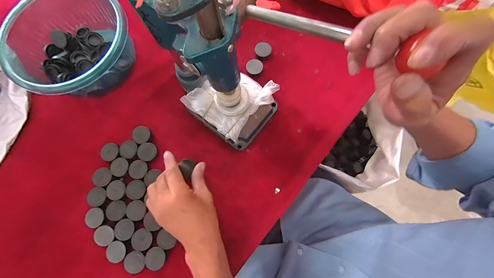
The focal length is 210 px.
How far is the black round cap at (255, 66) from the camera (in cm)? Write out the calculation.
Edge pixels: (245, 67), (263, 67)
Physical size: about 3.5 cm
Size in the image = 263 - 245 = 18 px
Distance = focal length * physical size / size in the image = 210 * 3.5 / 18 = 40.8 cm
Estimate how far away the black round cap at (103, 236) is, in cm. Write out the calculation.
Edge pixels: (103, 225), (103, 247)
Physical size: about 3.7 cm
Size in the image = 247 - 225 = 22 px
Distance = focal length * physical size / size in the image = 210 * 3.7 / 22 = 35.3 cm
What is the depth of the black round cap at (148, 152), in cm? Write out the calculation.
Edge pixels: (136, 152), (157, 152)
Physical size: about 3.7 cm
Size in the image = 157 - 136 = 21 px
Distance = focal length * physical size / size in the image = 210 * 3.7 / 21 = 37.0 cm
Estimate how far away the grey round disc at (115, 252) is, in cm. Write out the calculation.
Edge pixels: (116, 240), (116, 263)
Physical size: about 3.8 cm
Size in the image = 263 - 240 = 23 px
Distance = focal length * physical size / size in the image = 210 * 3.8 / 23 = 34.7 cm
